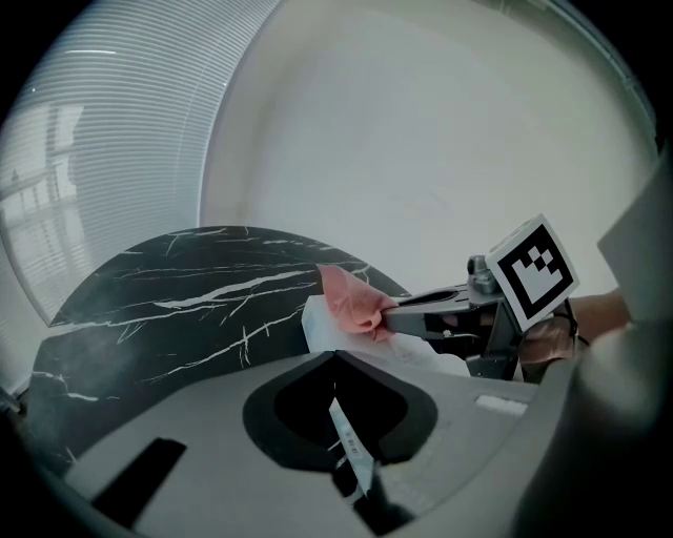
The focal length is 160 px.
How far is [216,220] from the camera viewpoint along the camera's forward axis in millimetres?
903

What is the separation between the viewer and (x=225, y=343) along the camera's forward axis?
6.45 inches

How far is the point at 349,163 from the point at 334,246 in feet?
1.445

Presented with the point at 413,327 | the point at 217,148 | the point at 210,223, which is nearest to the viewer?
the point at 413,327

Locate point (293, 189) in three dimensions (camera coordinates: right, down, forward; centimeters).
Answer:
(-24.4, -46.7, 85.0)

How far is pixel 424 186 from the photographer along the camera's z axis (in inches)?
24.31

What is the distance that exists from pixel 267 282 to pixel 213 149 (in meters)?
0.956

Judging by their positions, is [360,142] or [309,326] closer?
[309,326]

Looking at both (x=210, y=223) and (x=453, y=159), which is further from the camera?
(x=210, y=223)

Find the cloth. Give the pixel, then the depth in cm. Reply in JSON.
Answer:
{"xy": [350, 298], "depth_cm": 18.5}

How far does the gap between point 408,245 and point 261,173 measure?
98.9cm

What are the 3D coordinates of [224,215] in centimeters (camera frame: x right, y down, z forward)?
(-77.4, -37.6, 94.2)

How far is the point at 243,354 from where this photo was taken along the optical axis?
0.164 m

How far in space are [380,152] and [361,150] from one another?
9.3 cm

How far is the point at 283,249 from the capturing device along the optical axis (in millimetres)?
410

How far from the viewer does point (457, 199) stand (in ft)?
1.894

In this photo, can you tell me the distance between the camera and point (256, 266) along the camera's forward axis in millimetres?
309

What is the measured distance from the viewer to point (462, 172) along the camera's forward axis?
20.89 inches
